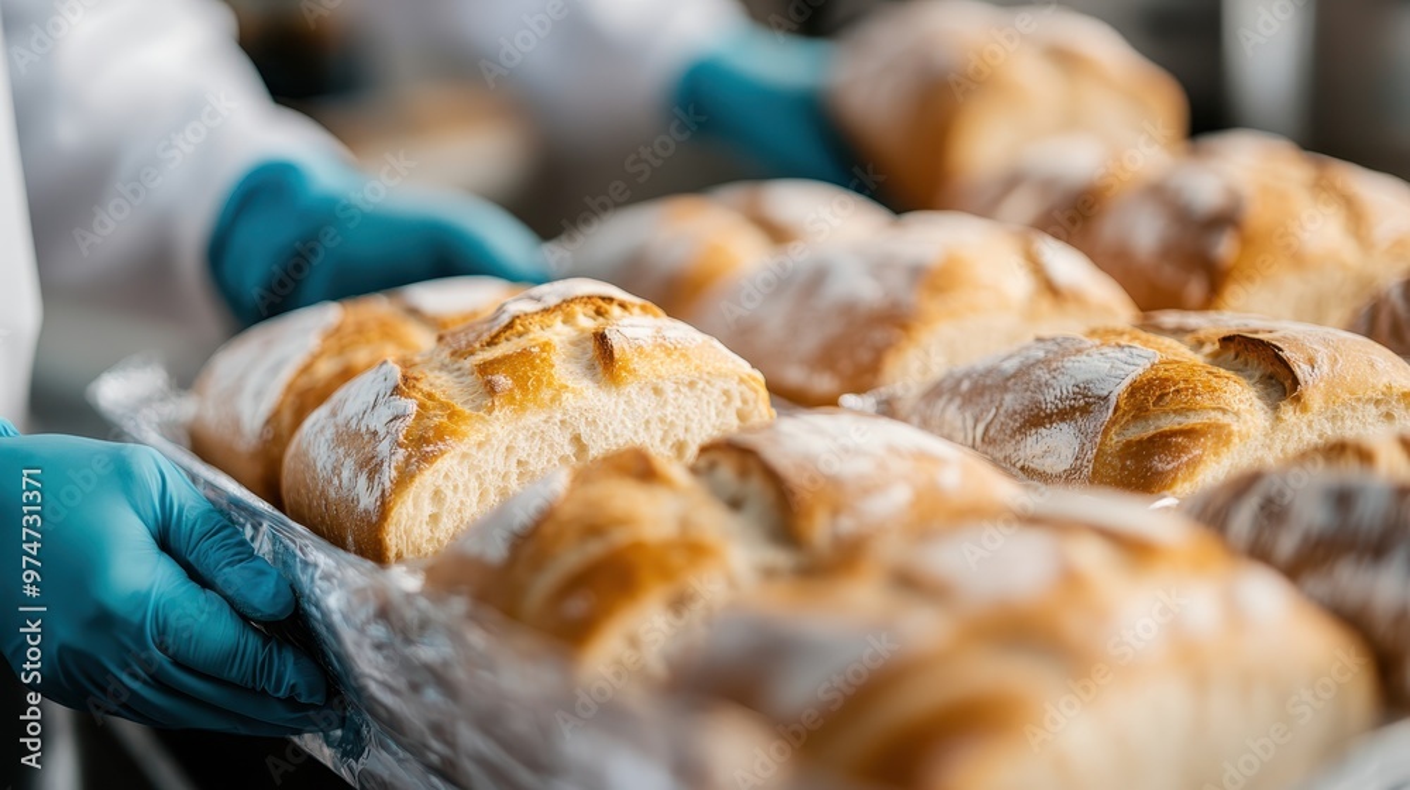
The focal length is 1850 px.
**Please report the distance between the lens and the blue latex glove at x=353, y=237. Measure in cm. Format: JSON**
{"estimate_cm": 81.3}

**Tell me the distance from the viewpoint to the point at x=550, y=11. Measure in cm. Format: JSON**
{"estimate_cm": 112.8}

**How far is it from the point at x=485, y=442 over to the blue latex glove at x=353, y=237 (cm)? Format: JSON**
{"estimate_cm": 29.6}

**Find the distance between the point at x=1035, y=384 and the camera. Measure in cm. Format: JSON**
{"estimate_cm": 57.2}

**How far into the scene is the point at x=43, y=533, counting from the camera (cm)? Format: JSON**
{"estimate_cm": 55.1}

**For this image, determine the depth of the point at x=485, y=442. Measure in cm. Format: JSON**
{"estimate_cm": 54.3}

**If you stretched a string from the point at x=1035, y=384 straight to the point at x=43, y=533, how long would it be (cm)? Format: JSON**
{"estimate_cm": 30.4}

